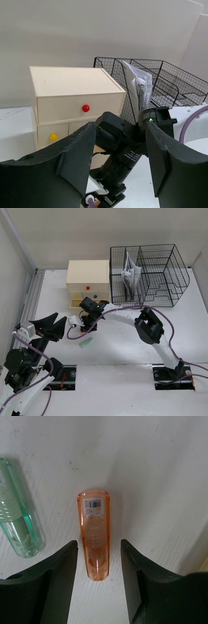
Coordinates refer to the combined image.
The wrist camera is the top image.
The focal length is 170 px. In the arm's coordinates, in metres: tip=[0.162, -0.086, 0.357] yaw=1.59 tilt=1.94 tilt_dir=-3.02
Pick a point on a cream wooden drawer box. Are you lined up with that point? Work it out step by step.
Cream wooden drawer box: at (73, 95)
Spot straight below the gripper: (98, 204)
Offset right in the image ≈ -0.097 m
Offset up in the image ≈ 0.240 m
Image right, in the arm's axes = (cos(yaw), sin(yaw)) = (cos(1.59), sin(1.59)) = (-0.019, 1.000)
Image up, in the arm's axes = (-sin(yaw), cos(yaw)) = (-1.000, -0.019)
Move = offset right × image right + offset up × image up = -0.097 × (-0.019, 1.000) + 0.240 × (-1.000, -0.019) = (-0.238, -0.102) m
Goal = tip + move = (0.162, -0.086) + (-0.238, -0.102) = (-0.076, -0.188) m
Distance to move = √((-0.238)² + (-0.102)²) = 0.259 m
Lined up (within 0.02 m)? 0.259 ≥ 0.02, so no
